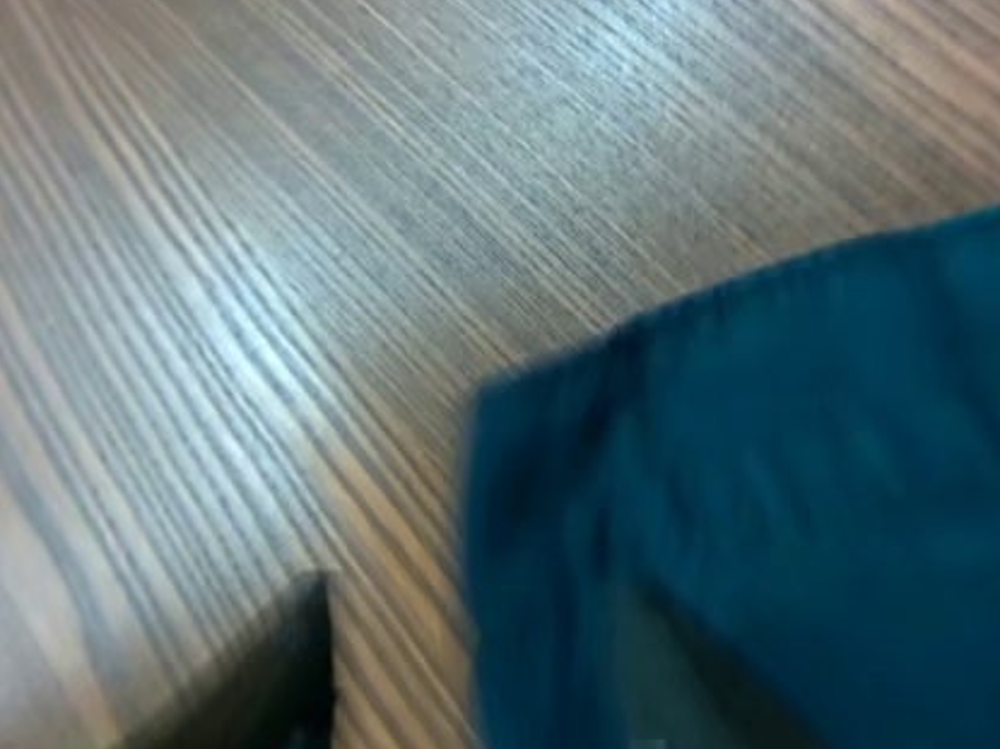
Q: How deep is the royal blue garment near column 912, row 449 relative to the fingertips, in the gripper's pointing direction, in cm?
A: The royal blue garment near column 912, row 449: 3.9 cm.
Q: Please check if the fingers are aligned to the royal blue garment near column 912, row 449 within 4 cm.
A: no
